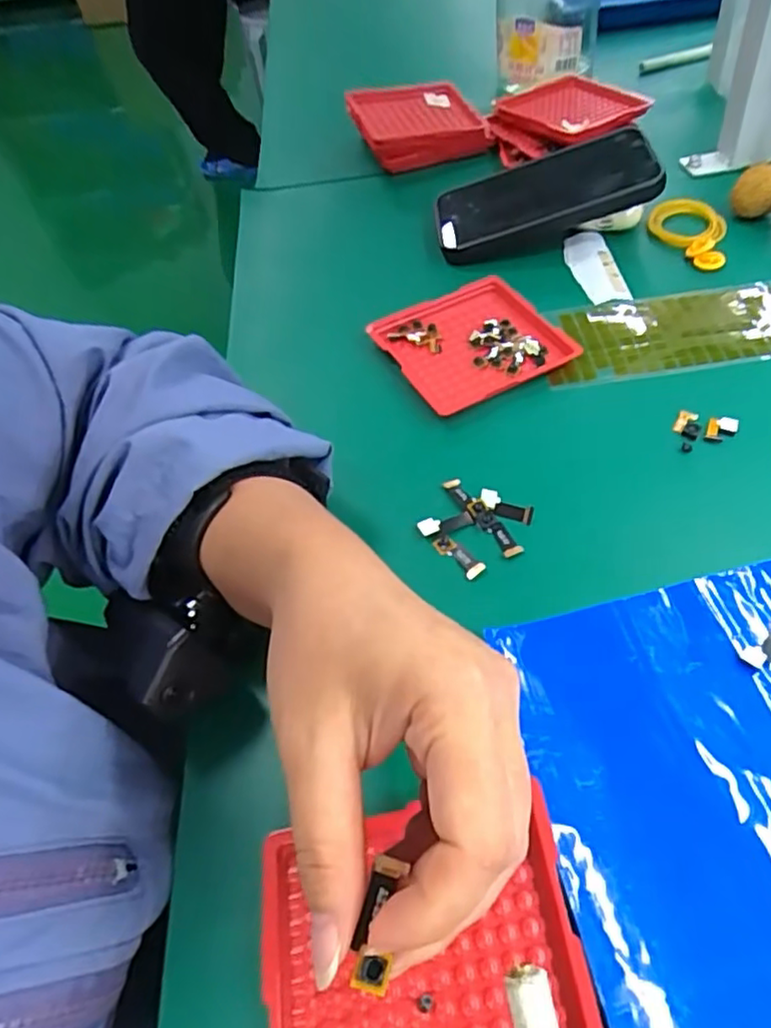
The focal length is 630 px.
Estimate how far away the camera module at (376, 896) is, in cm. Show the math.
Edges: (391, 855), (364, 992)
Actual size ~ 3.5 cm
Size in pixels = sqrt((391 - 364)**2 + (992 - 855)**2) = 140 px
Depth = focal length * actual size / size in pixels = 630 * 3.5 / 140 = 15.8 cm
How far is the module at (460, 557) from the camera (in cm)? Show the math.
Edges: (439, 537), (480, 576)
Actual size ~ 2.7 cm
Size in pixels = sqrt((480 - 439)**2 + (576 - 537)**2) = 57 px
Depth = focal length * actual size / size in pixels = 630 * 2.7 / 57 = 29.8 cm
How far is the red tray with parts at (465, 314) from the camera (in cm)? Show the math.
Edges: (367, 327), (581, 353)
Actual size ~ 13.6 cm
Size in pixels = sqrt((581 - 367)**2 + (353 - 327)**2) = 216 px
Depth = focal length * actual size / size in pixels = 630 * 13.6 / 216 = 39.7 cm
